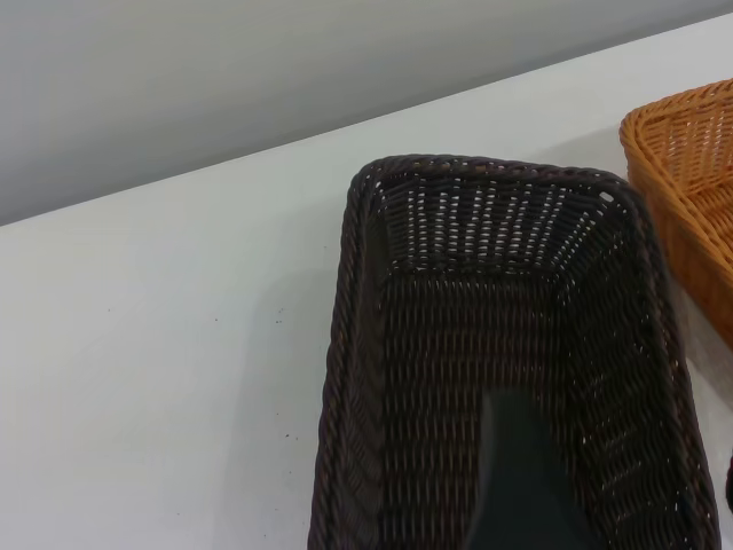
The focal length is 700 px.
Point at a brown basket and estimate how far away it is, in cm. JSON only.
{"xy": [493, 274], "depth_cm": 54.4}
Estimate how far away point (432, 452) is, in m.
0.458
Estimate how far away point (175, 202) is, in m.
0.590
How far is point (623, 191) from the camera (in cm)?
47.9
